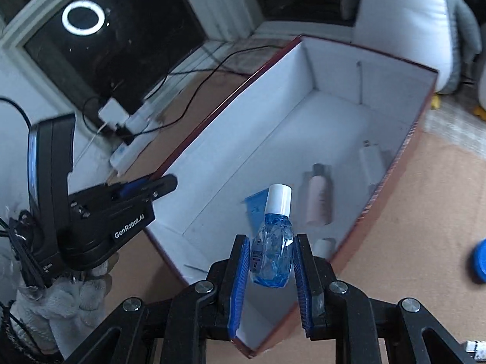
**width check, the small blue bottle vs 0.03 m: is it wider
Write 1 for yes and 0 for no.**
0

**Find the distance between the small blue bottle and the camera. Measure in meters. Leave out the unit.**
0.113

